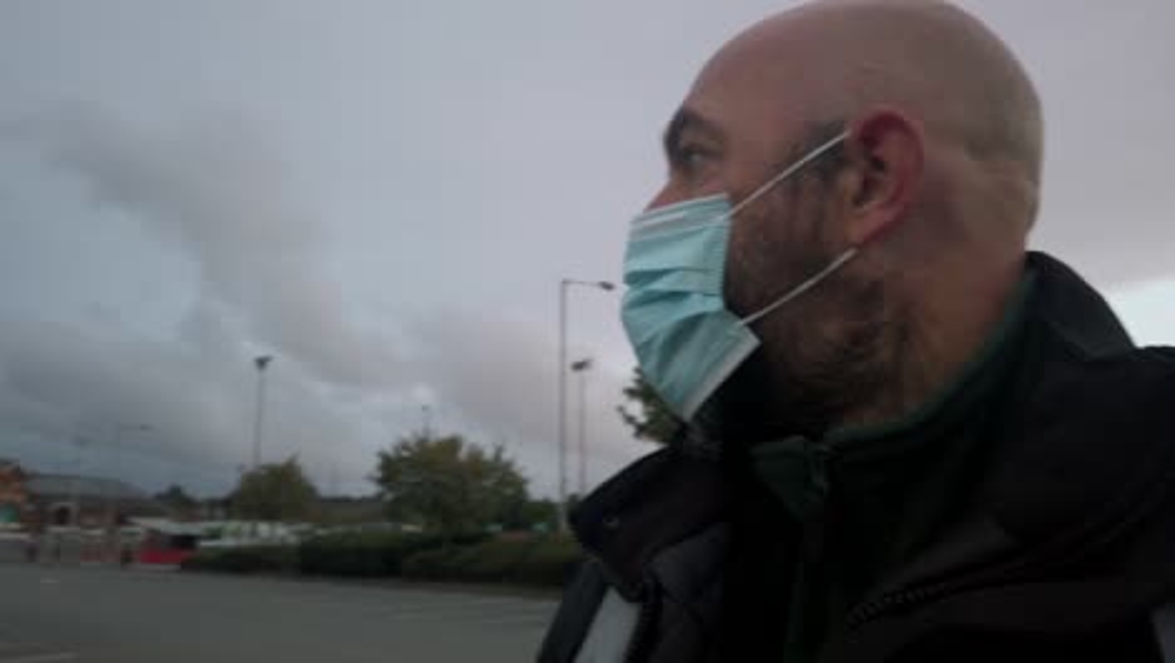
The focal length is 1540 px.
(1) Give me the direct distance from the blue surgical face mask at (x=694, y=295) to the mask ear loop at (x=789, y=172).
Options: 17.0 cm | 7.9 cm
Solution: 7.9 cm
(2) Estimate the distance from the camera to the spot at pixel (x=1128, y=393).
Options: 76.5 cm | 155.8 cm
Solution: 76.5 cm
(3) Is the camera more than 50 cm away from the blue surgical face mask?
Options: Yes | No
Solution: Yes
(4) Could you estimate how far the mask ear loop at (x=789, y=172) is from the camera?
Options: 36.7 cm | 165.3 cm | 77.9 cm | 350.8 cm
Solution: 77.9 cm
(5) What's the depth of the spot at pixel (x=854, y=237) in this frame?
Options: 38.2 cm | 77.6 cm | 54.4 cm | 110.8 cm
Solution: 77.6 cm
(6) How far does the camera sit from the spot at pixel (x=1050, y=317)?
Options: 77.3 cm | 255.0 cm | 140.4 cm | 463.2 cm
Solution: 77.3 cm
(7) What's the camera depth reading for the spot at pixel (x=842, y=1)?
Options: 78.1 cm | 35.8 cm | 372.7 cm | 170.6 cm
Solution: 78.1 cm
